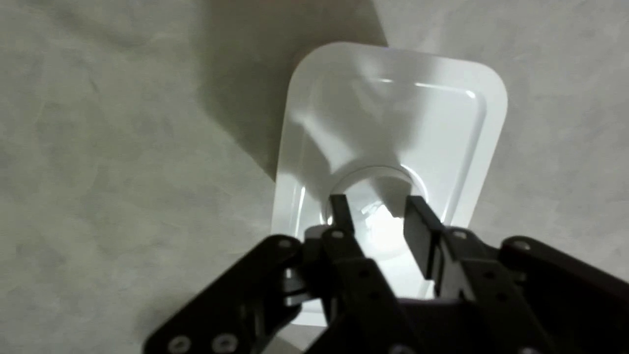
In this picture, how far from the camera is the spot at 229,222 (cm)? 37.5
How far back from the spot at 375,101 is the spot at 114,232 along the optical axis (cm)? 19.8
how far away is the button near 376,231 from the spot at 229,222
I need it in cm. 22.0
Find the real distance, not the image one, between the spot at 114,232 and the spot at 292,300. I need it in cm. 32.2
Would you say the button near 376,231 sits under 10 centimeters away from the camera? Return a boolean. false
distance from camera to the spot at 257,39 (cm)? 30.3
